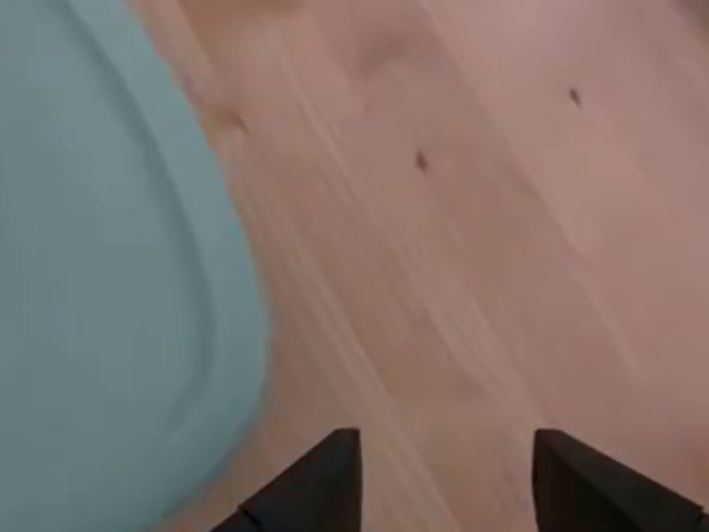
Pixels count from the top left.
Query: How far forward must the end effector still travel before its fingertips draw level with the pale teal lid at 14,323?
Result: Something like 3.5 inches.
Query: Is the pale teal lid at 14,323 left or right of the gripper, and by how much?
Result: I'd say 4.9 inches left.
